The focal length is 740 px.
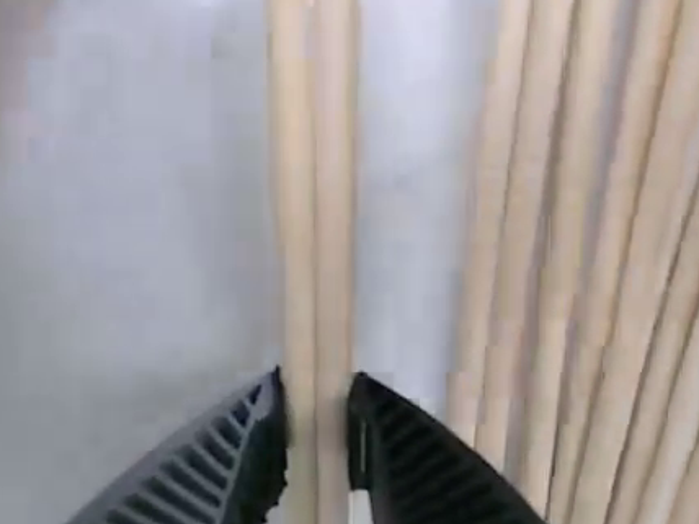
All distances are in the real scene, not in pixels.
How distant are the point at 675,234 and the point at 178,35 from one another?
87 mm

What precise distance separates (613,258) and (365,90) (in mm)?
51

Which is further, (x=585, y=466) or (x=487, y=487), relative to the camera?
(x=585, y=466)

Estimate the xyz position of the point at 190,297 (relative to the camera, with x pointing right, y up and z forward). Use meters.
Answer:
(-0.030, -0.007, 0.137)

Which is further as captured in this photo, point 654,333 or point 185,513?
point 654,333

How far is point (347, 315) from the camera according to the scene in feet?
0.404

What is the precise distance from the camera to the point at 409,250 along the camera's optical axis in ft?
0.442

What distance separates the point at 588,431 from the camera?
142mm

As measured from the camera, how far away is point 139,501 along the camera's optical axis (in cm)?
9.7

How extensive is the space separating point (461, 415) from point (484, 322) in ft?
0.066

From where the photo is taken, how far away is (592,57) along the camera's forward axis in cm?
11.2

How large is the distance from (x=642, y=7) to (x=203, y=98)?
0.227ft

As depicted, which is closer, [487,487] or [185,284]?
[487,487]

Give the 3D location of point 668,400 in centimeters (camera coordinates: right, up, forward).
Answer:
(6.0, -2.6, 13.9)

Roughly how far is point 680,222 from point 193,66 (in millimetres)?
84

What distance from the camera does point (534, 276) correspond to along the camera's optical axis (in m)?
0.131

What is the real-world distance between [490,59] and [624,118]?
2.3cm

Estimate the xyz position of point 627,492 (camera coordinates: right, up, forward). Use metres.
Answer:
(0.056, -0.046, 0.148)

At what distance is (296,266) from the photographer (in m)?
0.117

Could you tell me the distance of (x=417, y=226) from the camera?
0.435 feet

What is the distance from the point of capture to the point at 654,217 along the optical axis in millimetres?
122
